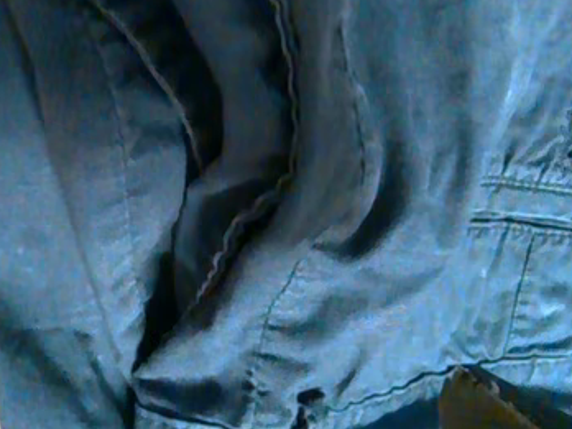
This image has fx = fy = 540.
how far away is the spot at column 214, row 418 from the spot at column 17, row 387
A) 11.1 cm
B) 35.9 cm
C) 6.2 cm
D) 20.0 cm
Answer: C
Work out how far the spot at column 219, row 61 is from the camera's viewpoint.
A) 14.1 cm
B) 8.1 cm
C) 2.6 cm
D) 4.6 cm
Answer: A
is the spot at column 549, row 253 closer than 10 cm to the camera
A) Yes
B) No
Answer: B
